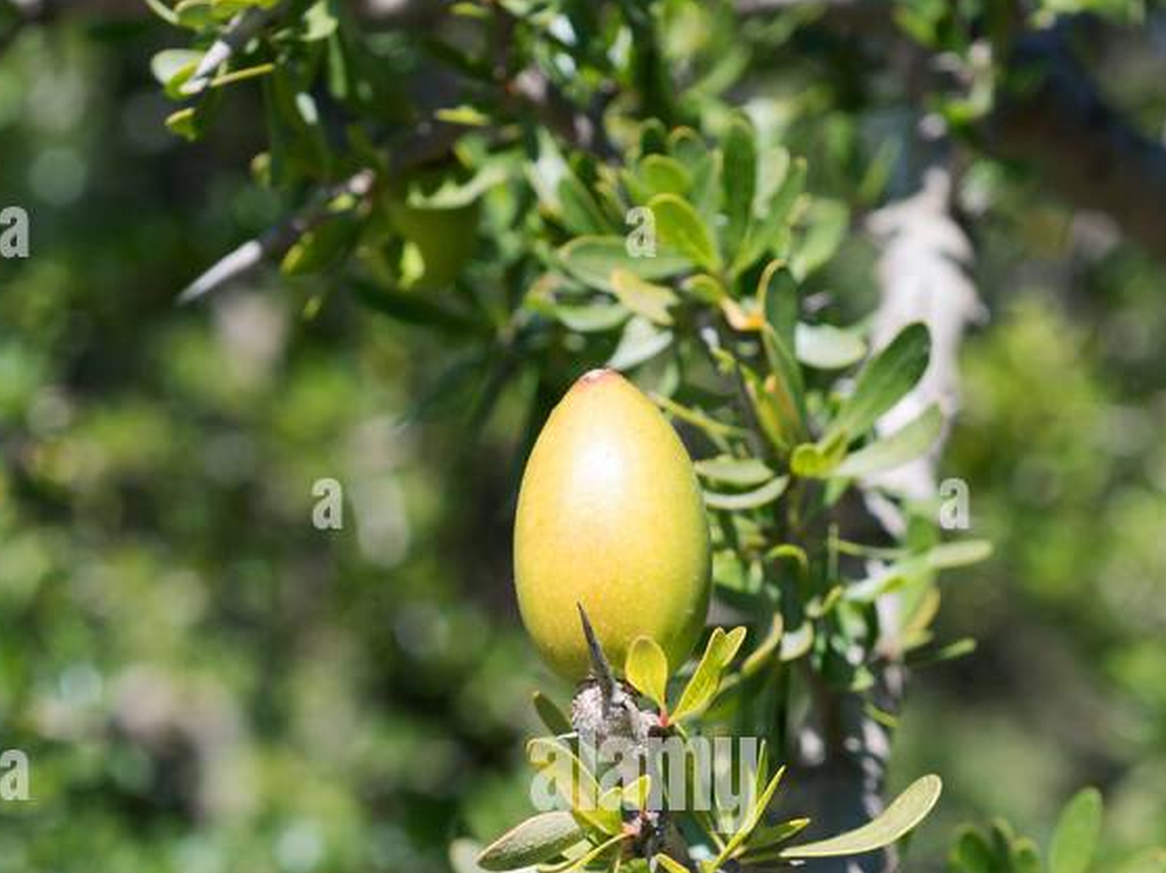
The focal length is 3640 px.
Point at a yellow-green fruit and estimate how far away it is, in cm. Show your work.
Location: (611, 527)
Opposite edges: (607, 370), (617, 673)
Span in the image = √((617 − 607)² + (673 − 370)²) = 303 px
Real span ≈ 3.5 cm
Depth = focal length × real span ÷ span in the image = 3640 × 3.5 ÷ 303 = 42.0 cm
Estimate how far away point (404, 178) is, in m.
0.567
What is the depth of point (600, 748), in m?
0.425
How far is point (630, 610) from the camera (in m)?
0.425
